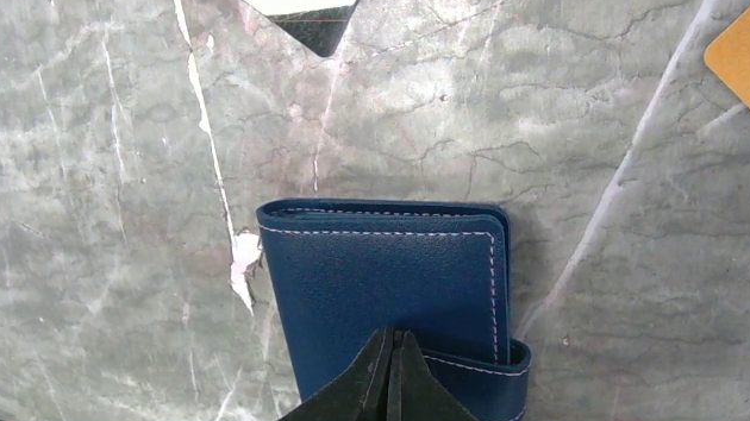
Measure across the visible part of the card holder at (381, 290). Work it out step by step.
Physical size ~ 6.9 cm
Edge pixels: (277, 308), (509, 316)
Size in pixels = sqrt((509 - 277)**2 + (316 - 308)**2) = 232 px
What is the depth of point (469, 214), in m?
0.135
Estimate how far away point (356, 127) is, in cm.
14.4
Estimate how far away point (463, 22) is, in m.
0.123
